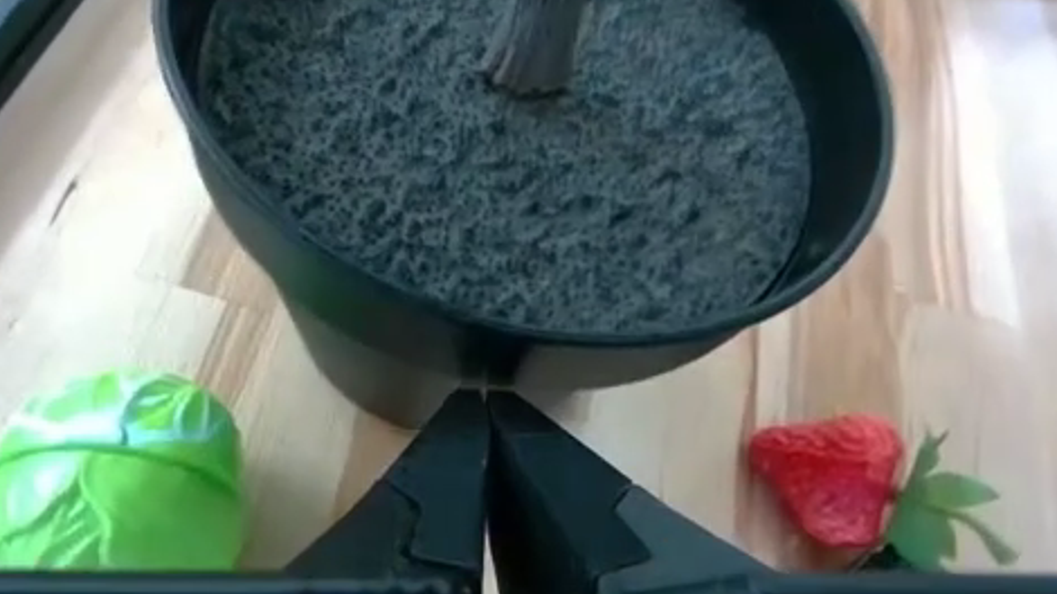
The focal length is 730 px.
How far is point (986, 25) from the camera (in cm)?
29.6
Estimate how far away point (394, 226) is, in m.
0.118
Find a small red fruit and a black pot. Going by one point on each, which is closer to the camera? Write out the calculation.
Small red fruit: at (826, 462), depth: about 17.4 cm
Black pot: at (342, 302), depth: about 9.9 cm
Depths: 9.9 < 17.4
Closer to the camera: black pot
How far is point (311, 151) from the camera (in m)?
0.122
